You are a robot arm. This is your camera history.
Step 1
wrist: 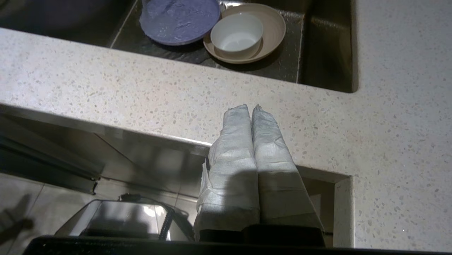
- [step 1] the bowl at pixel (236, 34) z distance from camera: 556 millimetres
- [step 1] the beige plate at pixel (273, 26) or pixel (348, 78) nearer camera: pixel (348, 78)
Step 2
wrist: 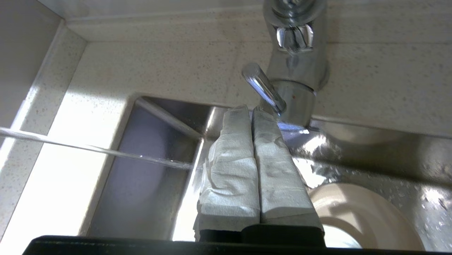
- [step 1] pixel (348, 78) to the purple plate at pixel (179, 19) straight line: 440 millimetres
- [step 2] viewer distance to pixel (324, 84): 250 millimetres
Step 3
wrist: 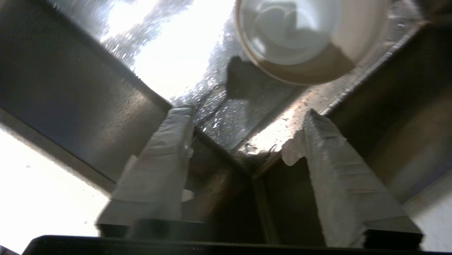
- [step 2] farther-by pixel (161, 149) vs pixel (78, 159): 71 millimetres
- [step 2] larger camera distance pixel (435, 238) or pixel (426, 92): pixel (435, 238)
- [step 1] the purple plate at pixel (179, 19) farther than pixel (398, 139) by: 329 millimetres
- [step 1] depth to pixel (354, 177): 216 millimetres
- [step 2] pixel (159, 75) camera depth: 347 millimetres
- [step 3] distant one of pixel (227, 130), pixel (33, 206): pixel (227, 130)
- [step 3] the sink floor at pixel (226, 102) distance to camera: 374 millimetres
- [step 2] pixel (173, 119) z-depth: 427 millimetres
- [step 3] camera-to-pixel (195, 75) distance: 357 millimetres
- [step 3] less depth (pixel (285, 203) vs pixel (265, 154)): pixel (285, 203)
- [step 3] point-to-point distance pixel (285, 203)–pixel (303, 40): 235 millimetres
